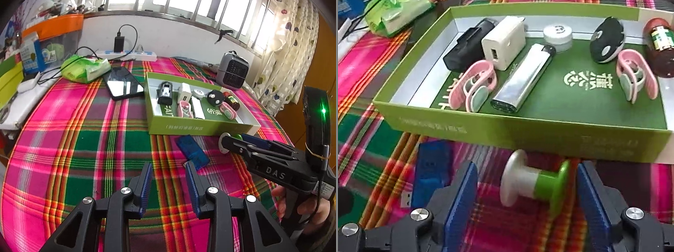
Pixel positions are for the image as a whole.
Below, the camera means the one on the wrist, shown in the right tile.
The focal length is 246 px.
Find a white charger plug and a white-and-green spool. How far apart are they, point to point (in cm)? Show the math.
White charger plug: at (504, 47), depth ≈ 20.0 cm
White-and-green spool: at (534, 186), depth ≈ 12.3 cm
Difference across the image ≈ 9.3 cm
Depth difference = 20.0 - 12.3 = 7.7 cm
Total distance = √(difference across the image² + depth difference²) = √(9.3² + 7.7²) = 12.1 cm
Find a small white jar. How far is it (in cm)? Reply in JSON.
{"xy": [558, 37], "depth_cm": 21.0}
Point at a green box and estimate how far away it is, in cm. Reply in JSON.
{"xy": [526, 134], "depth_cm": 14.3}
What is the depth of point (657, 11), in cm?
20.0
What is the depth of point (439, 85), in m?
0.215
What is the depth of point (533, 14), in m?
0.238
